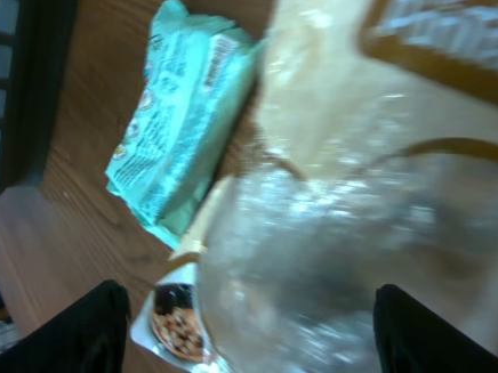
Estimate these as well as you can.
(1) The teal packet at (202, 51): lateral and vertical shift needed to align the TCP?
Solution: Left by 3.0 cm, up by 4.5 cm
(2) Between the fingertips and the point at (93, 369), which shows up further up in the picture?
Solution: The fingertips
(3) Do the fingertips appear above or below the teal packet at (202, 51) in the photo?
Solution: Below
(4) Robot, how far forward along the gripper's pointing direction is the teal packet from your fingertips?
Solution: ~12.5 cm
